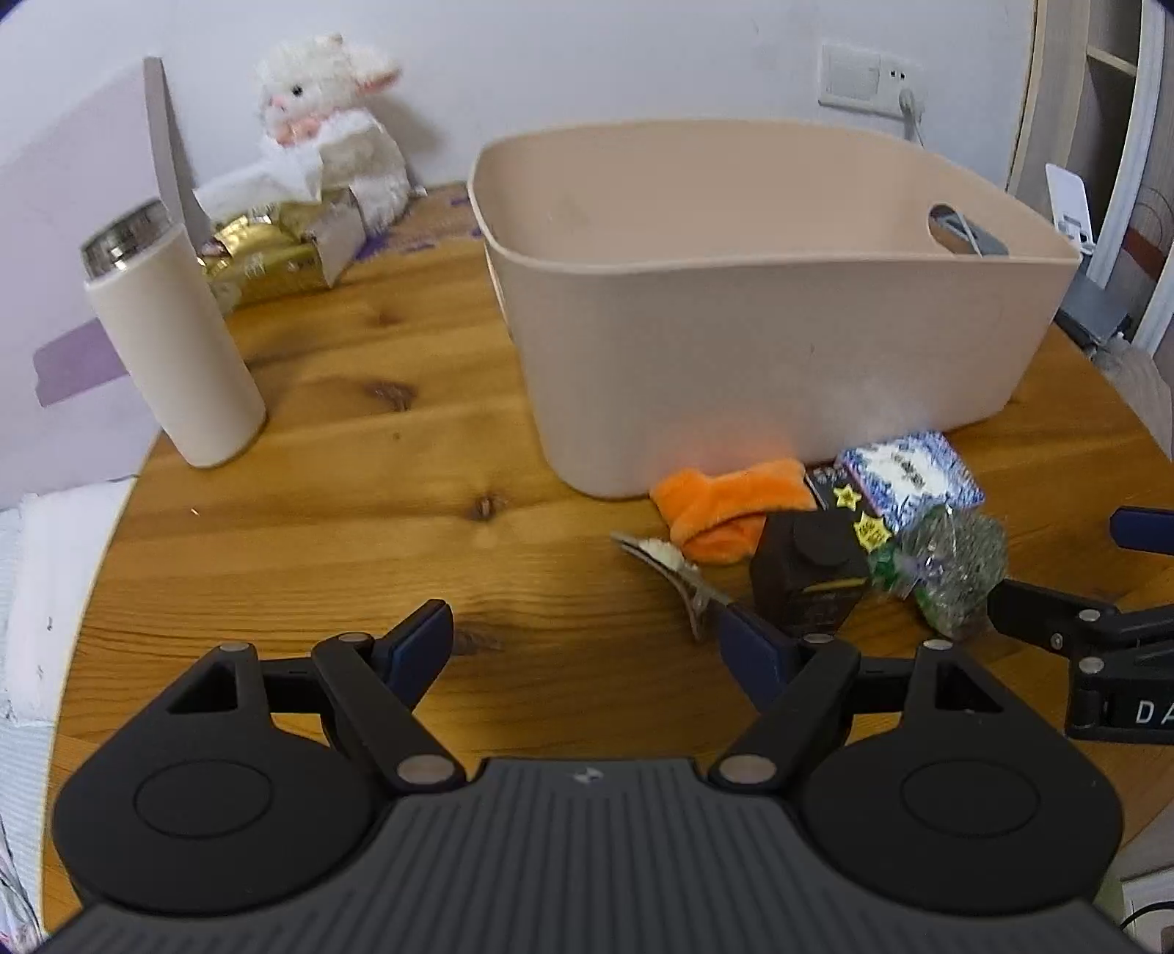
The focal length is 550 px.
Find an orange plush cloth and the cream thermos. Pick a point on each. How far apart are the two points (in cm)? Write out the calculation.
Orange plush cloth: at (723, 507), depth ≈ 20.4 cm
Cream thermos: at (173, 346), depth ≈ 21.7 cm
Difference across the image ≈ 27.8 cm
Depth difference = 21.7 - 20.4 = 1.3 cm
Total distance = sqrt(difference across the image^2 + depth difference^2) = sqrt(27.8^2 + 1.3^2) = 27.8 cm
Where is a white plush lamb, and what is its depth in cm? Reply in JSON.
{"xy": [331, 125], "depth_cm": 39.1}
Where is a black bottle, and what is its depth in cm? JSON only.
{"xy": [808, 566], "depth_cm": 16.8}
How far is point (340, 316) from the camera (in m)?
0.375
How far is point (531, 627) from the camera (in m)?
0.205
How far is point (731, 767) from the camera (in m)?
0.060
